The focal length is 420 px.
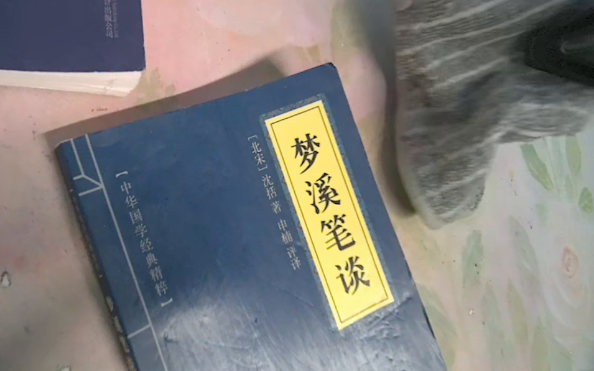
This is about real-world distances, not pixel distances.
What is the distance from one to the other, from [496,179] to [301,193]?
8.38 inches

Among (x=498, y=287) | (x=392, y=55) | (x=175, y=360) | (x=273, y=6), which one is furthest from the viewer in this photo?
(x=498, y=287)

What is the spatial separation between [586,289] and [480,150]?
0.241 metres

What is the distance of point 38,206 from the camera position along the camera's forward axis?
0.413 ft

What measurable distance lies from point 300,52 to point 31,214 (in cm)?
15.4

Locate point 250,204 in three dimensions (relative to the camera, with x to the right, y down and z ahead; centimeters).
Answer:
(-2.0, 0.7, 16.9)

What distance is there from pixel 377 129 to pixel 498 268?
0.137 metres

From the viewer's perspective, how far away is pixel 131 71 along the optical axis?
135mm

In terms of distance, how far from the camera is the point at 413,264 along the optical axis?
0.860ft

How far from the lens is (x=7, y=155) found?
0.121 meters

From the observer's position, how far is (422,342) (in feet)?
0.672

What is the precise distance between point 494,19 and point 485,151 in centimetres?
6.2

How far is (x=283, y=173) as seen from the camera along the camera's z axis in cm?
17.9

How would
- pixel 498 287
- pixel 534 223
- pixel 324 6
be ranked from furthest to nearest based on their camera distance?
1. pixel 534 223
2. pixel 498 287
3. pixel 324 6

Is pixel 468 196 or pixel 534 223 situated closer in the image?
pixel 468 196

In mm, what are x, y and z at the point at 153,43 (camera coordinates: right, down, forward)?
(-61, -56, 165)

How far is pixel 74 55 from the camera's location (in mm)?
126

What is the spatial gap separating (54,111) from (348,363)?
150 mm

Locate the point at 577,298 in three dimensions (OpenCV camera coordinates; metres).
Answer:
(0.215, 0.083, 0.404)

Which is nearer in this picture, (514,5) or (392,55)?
(514,5)

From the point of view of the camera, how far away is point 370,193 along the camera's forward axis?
0.199m

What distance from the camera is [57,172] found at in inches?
5.18

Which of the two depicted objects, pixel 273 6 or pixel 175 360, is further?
pixel 273 6
